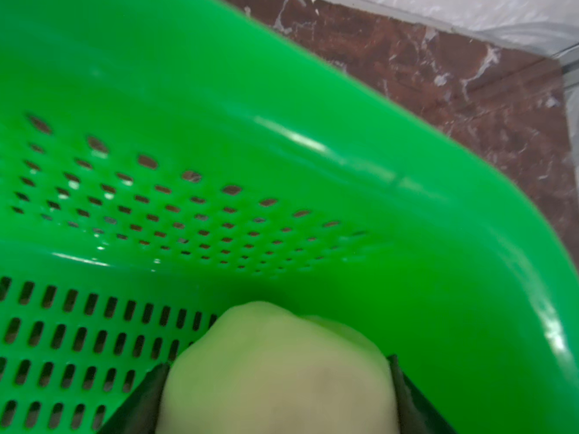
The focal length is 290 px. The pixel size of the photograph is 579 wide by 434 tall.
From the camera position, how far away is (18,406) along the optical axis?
91 mm

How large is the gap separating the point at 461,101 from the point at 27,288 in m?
0.272

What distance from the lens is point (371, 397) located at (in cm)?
7.1

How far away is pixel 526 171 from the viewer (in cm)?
25.7

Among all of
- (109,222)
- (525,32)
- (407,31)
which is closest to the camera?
(109,222)

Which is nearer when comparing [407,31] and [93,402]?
[93,402]

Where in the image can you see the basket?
(317, 128)

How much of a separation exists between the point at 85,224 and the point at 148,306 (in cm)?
4.1

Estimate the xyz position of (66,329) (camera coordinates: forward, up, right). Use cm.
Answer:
(9.8, -3.6, -7.8)

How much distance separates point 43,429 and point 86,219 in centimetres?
7.1

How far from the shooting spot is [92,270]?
0.333 feet

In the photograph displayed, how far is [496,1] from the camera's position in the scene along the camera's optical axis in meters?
0.242

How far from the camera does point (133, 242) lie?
0.092m

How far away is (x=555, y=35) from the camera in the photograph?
297 mm

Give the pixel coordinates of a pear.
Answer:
(276, 403)

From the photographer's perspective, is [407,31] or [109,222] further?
[407,31]

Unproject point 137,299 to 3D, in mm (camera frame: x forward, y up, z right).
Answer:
(107, -29, -58)

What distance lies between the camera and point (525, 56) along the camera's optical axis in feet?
0.878

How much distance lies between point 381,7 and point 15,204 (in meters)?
0.228
